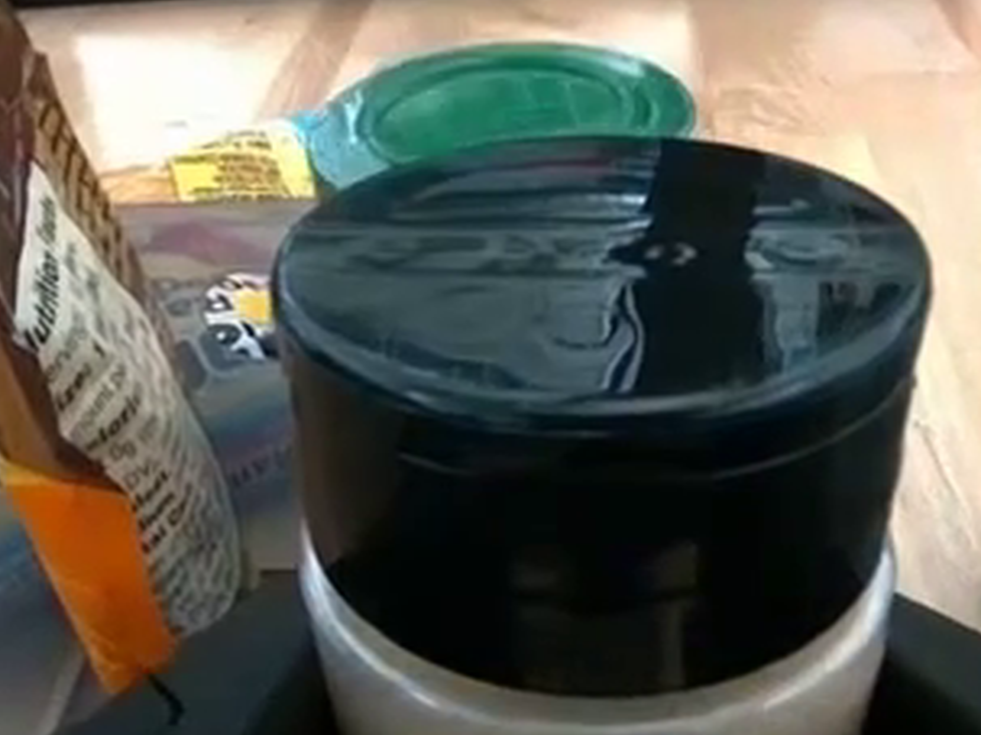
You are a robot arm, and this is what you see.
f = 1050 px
If someone named the wrong side of the black lid for the packet @ (105, 461) from the camera's view, which side would a correction say: right or left? -> left
If the robot visits the packet @ (105, 461) first and then the black lid, which way does it travel between them, right or left? -> right
If pixels are streamed from the bottom row upward, does the black lid arrive before the packet @ (105, 461)? -> no
